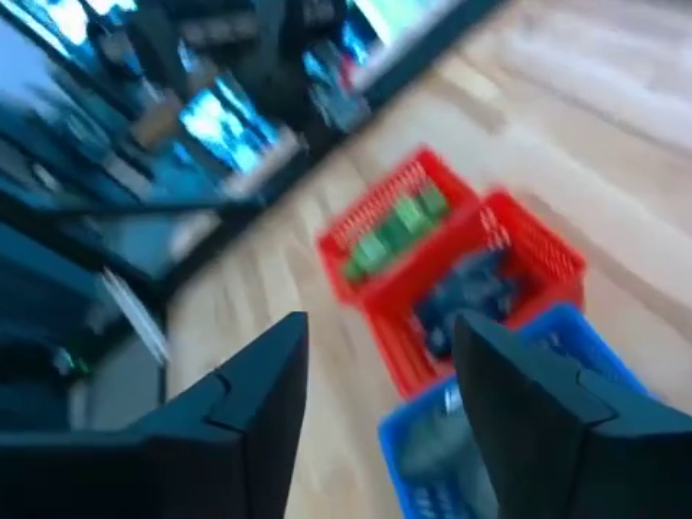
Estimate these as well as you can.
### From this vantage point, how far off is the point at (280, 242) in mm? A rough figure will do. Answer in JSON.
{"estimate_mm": 638}

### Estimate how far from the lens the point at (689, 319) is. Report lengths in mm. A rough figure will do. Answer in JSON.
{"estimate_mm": 295}

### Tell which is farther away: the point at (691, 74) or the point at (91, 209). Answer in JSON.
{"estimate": "point at (91, 209)"}

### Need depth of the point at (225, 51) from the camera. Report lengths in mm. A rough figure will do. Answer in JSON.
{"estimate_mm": 344}

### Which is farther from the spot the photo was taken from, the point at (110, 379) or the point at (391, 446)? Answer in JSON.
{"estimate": "point at (110, 379)"}

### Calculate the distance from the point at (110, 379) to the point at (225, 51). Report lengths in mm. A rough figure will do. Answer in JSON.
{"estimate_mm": 585}

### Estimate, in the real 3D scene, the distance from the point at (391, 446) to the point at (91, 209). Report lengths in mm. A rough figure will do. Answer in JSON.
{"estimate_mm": 523}

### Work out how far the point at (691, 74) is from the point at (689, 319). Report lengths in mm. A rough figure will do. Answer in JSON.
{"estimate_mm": 226}

